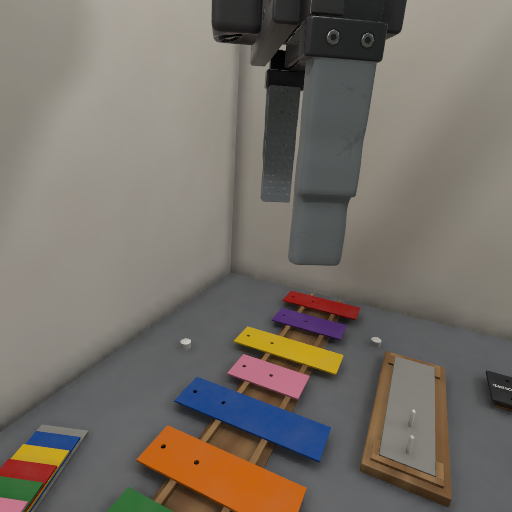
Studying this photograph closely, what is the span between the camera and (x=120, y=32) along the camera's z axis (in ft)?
1.635

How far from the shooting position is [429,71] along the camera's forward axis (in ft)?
2.165

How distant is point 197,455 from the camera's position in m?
0.411

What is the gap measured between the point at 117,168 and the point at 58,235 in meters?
0.133

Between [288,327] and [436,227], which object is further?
[436,227]

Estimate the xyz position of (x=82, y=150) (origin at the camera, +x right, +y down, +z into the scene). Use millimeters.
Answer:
(-228, -138, 481)

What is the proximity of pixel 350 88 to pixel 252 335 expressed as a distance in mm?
564

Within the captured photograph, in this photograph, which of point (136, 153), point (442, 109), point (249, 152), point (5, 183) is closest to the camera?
point (5, 183)

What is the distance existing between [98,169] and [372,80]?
0.472m

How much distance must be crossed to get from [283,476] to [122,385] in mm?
261

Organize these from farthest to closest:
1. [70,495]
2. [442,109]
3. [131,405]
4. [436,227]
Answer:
1. [436,227]
2. [442,109]
3. [131,405]
4. [70,495]

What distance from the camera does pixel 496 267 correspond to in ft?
2.319

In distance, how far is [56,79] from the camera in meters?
0.429

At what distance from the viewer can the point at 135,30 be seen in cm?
52.1

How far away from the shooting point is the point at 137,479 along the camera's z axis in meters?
0.396

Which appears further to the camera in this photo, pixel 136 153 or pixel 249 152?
pixel 249 152

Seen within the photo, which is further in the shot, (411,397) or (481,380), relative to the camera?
(481,380)

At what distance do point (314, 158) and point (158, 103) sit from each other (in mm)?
543

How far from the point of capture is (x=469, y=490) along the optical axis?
0.409 m

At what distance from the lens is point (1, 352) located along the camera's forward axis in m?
0.434

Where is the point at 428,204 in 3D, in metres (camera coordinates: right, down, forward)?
(0.341, -0.102, 0.724)

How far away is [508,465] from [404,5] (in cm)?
53.0

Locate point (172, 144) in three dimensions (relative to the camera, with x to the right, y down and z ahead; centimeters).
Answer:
(-14.7, -19.7, 64.7)
